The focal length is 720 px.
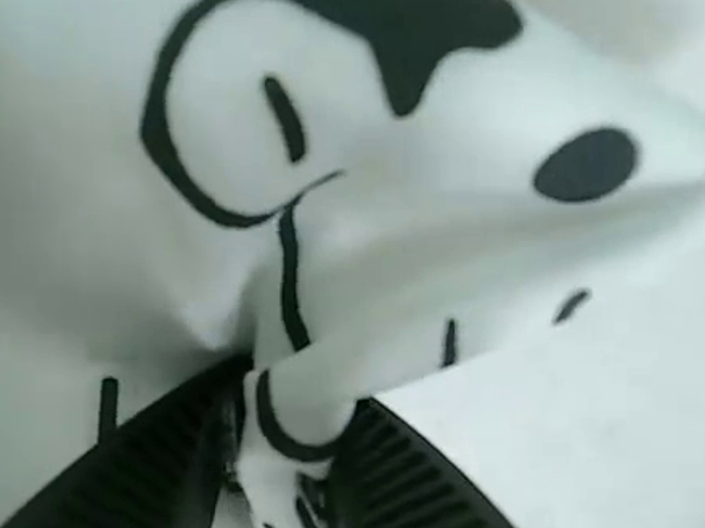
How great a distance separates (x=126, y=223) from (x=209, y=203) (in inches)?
0.54

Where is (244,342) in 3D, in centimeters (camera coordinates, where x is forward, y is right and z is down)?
(11.8, -1.8, 1.3)

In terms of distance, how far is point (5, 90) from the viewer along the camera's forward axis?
0.095 m

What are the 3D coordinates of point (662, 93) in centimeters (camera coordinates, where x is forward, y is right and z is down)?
(9.4, 3.8, -2.1)

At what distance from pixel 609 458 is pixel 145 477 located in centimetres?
8.4

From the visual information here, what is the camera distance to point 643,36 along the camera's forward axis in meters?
0.089

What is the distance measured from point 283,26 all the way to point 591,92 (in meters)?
0.039

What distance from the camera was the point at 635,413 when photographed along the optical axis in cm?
12.7

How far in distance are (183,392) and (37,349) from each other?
0.096 feet

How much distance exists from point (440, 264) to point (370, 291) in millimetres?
11

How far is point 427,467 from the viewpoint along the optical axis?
0.102 m

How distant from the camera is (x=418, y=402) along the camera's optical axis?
0.127 meters

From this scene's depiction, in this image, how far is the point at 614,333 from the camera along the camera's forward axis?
0.117 meters

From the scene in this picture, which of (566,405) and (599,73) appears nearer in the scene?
(599,73)

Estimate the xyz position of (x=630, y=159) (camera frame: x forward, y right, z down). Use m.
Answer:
(0.098, 0.036, -0.014)

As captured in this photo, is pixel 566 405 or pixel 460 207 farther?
pixel 566 405

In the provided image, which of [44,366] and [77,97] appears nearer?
[77,97]

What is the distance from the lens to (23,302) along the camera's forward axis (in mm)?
116

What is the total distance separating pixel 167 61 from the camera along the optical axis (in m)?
0.093

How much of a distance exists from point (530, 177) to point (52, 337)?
8.1 cm

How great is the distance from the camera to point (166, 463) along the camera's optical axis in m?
0.099
